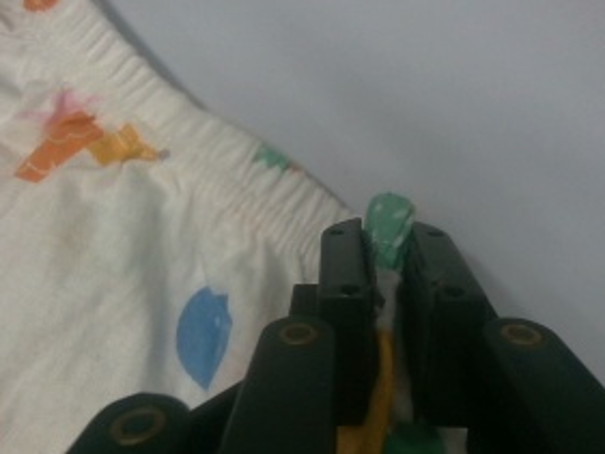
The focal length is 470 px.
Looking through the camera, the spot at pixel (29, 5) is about 130 millimetres away.
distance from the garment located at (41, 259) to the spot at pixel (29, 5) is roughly 74 millimetres
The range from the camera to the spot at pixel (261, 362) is 64 millimetres.
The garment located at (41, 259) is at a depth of 100 millimetres.
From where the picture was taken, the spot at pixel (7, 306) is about 97 millimetres away.
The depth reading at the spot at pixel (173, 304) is 96 millimetres.
